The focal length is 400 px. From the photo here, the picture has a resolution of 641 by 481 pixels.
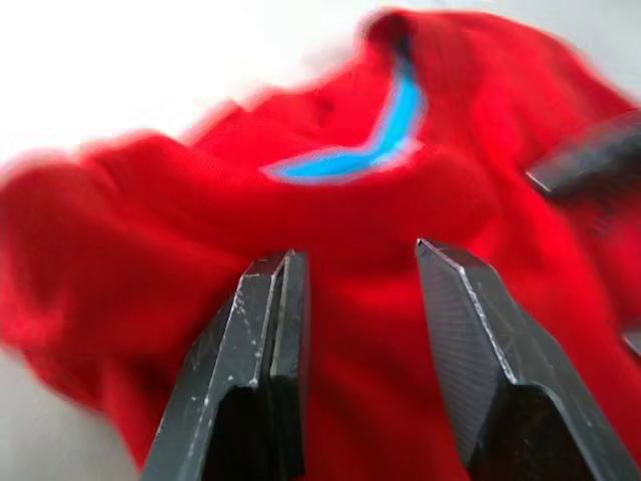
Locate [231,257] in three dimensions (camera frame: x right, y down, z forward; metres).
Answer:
(-0.020, 0.004, 0.088)

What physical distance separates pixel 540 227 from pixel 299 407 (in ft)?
0.35

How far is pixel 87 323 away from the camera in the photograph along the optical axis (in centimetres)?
6.7

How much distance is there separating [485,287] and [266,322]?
1.49 inches

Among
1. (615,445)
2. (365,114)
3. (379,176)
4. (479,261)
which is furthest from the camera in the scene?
(365,114)

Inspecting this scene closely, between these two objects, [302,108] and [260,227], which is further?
[302,108]

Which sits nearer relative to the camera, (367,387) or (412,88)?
(367,387)

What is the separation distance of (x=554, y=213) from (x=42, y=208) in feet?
0.47

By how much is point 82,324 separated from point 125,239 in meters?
0.02

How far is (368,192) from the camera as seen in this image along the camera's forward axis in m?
0.10

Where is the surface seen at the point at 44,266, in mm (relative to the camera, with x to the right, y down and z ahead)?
(-46, 4, 64)

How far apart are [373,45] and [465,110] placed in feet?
0.16

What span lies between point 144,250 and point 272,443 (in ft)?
0.13

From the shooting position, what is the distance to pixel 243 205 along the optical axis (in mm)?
90

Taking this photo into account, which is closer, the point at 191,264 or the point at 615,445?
the point at 615,445

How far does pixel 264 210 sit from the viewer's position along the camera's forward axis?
9.2 cm

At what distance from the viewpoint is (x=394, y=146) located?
0.13 meters

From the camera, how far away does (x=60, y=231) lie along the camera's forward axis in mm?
65

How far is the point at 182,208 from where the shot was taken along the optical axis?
0.09 m

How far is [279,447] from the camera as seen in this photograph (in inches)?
2.36

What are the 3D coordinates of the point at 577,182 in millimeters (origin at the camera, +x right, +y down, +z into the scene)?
(91, -20, 139)

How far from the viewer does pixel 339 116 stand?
5.86 inches

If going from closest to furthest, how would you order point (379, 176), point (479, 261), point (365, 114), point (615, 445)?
point (615, 445) < point (479, 261) < point (379, 176) < point (365, 114)
